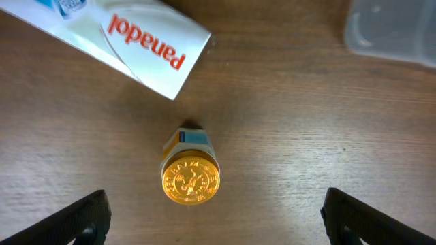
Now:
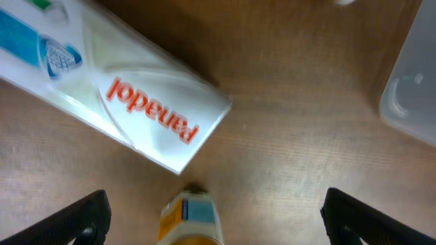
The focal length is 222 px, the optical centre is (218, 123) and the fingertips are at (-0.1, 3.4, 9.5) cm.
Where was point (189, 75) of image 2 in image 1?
[173, 10]
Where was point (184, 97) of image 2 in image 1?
[171, 28]
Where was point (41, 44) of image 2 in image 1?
out of view
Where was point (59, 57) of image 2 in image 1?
[68, 0]
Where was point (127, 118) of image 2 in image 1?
[126, 49]
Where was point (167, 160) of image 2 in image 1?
[162, 86]
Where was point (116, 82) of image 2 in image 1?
[114, 18]
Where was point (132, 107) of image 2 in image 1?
[129, 39]
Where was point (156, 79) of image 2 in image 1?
[146, 13]
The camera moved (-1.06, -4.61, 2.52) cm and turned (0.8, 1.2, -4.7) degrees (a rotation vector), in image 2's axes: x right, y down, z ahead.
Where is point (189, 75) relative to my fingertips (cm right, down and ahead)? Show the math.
In image 1: (173, 10)
Lens distortion: small
Corrected for the turn = (173, 10) rotated by (-0.8, -1.2, 4.7) degrees = (178, 10)
Shift in y = 10 - 75 = -65 px
Pixels from centre = 10 - 123 = -113 px
Depth = (focal length * move down - pixels from centre * move ahead) / shift = (222 * (-4.61) - (-113) * 2.52) / (-65) = (-1023.42 - (-284.76)) / (-65) = -738.66 / (-65) = 11.4 cm
Right of the camera = (x - centre x) * depth / focal length = (189 - 218) * 11.4 / 222 = -1.5 cm
Down from the camera = (y - centre y) * depth / focal length = (75 - 123) * 11.4 / 222 = -2.5 cm
Offset = (right, down, depth) - fingertips = (-1.5, -2.5, 11.4) - (-0.1, 3.4, 9.5) = (-1.4, -5.9, 1.9) cm
Between the fingers? no
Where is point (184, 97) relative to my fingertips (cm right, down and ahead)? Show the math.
In image 1: (171, 28)
Lens distortion: small
Corrected for the turn = (171, 28) rotated by (-0.8, -1.2, 4.7) degrees = (174, 28)
Shift in y = 28 - 97 = -69 px
Pixels from centre = 28 - 123 = -95 px
Depth = (focal length * move down - pixels from centre * move ahead) / shift = (222 * (-4.61) - (-95) * 2.52) / (-69) = (-1023.42 - (-239.4)) / (-69) = -784.02 / (-69) = 11.4 cm
Right of the camera = (x - centre x) * depth / focal length = (184 - 218) * 11.4 / 222 = -1.7 cm
Down from the camera = (y - centre y) * depth / focal length = (97 - 123) * 11.4 / 222 = -1.3 cm
Offset = (right, down, depth) - fingertips = (-1.7, -1.3, 11.4) - (-0.1, 3.4, 9.5) = (-1.6, -4.7, 1.9) cm
Between the fingers? no
